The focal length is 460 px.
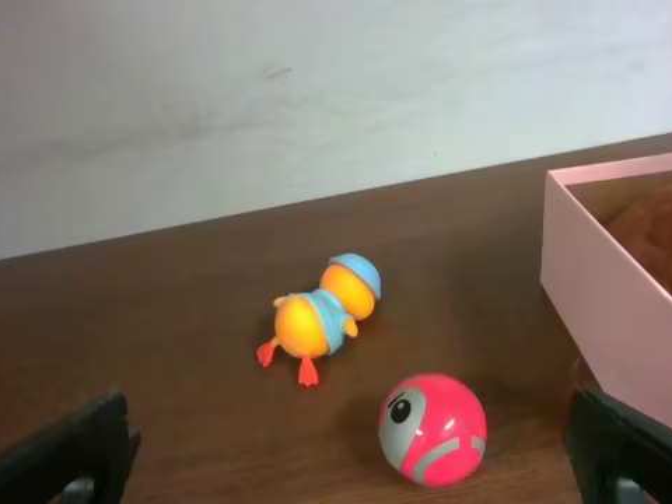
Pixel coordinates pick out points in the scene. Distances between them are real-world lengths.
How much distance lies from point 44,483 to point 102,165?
0.608 metres

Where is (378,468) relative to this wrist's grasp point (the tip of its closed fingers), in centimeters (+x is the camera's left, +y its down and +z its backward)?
(-2.2, 9.3, -17.0)

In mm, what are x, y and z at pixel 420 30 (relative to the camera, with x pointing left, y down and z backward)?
(-101, -264, -534)

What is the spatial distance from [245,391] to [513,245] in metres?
0.284

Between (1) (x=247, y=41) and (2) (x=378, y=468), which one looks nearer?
(2) (x=378, y=468)

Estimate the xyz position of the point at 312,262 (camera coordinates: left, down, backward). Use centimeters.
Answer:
(2.4, 1.1, -49.0)

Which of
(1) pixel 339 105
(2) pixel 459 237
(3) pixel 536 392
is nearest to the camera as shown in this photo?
(3) pixel 536 392

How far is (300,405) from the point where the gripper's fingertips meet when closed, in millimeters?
240

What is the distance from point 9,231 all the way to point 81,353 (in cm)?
32.9

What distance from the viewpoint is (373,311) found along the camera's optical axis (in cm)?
39.7

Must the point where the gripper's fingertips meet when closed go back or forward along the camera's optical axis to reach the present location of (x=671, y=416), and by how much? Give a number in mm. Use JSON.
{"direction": "forward", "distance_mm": 112}

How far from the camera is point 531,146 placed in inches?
23.93

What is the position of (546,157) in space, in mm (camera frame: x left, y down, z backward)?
(-289, -130, -609)

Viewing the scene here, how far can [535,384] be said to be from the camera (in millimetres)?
293

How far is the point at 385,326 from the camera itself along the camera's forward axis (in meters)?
0.375

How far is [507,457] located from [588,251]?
0.136 metres

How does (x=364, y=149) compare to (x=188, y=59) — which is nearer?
(x=188, y=59)

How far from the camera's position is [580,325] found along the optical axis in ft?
1.009

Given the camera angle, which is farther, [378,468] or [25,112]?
[25,112]

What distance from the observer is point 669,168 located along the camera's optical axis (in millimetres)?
321

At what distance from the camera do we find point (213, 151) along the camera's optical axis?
597mm

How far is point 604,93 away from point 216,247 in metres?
0.536

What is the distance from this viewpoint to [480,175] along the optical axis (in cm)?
59.6

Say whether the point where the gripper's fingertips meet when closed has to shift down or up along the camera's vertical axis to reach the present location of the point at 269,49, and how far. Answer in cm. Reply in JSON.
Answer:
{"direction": "up", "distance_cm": 27.3}

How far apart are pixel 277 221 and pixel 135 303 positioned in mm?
197

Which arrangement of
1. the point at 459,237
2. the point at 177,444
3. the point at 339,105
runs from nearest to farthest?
1. the point at 177,444
2. the point at 459,237
3. the point at 339,105

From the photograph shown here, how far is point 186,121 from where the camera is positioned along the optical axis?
577 millimetres
